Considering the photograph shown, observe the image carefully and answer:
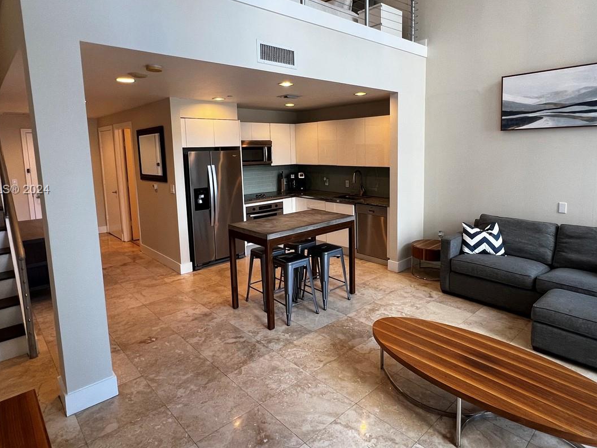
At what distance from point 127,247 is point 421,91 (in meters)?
5.57

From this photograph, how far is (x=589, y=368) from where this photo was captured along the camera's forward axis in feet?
8.76

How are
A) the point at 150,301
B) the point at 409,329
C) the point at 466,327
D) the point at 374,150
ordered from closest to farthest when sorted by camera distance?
the point at 409,329
the point at 466,327
the point at 150,301
the point at 374,150

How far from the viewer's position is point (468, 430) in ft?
7.31

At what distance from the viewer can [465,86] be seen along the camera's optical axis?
4227mm

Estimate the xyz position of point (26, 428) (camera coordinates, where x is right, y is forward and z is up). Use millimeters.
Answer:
(-941, 1386, -700)

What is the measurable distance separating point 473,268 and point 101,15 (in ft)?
12.8

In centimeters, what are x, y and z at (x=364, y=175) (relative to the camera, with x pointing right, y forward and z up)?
(113, 590, 85)

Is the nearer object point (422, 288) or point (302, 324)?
point (302, 324)

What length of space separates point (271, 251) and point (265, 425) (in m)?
1.38

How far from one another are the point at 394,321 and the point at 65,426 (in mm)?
2259

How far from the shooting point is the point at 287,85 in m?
3.76

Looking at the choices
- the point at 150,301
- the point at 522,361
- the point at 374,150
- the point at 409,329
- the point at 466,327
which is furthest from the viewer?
the point at 374,150

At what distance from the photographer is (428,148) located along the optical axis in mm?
4788

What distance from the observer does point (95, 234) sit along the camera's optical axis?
244 centimetres

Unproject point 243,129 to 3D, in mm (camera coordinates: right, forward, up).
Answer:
(-862, 5697, 1567)

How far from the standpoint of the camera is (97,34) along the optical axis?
2261 mm

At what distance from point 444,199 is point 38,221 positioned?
574 cm

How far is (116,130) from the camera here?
6.50 m

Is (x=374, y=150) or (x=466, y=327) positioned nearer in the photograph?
(x=466, y=327)

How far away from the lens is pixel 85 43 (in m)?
2.26

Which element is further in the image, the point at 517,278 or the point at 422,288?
the point at 422,288

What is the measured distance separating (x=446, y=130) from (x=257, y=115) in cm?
317
